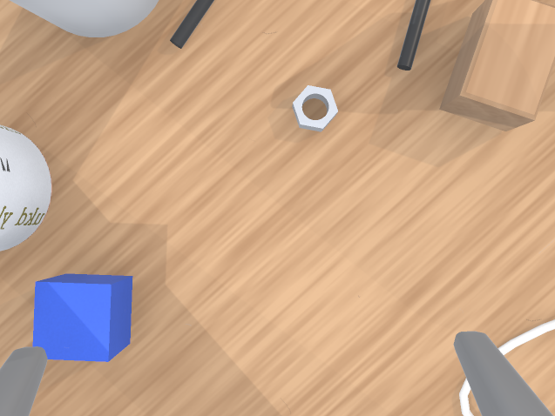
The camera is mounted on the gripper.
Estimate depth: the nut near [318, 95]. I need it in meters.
0.213 m

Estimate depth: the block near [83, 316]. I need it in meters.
0.190 m

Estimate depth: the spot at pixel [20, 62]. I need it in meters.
0.220 m

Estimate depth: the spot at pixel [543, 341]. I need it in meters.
0.218 m

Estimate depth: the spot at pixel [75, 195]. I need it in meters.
0.219 m

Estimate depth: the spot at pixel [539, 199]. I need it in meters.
0.219 m

